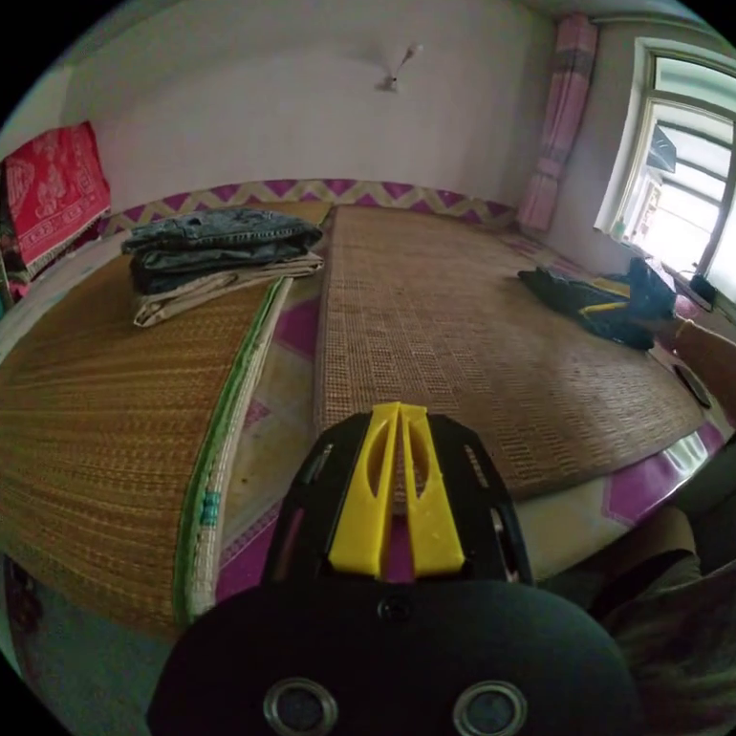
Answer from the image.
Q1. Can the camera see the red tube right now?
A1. No.

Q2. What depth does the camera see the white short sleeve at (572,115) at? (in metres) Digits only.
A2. No white short sleeve visible.

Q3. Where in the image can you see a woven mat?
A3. (458,337)

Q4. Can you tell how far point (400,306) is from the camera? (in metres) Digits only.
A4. 0.525

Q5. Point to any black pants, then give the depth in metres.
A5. (568,292), 0.629 m

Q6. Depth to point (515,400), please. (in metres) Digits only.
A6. 0.345

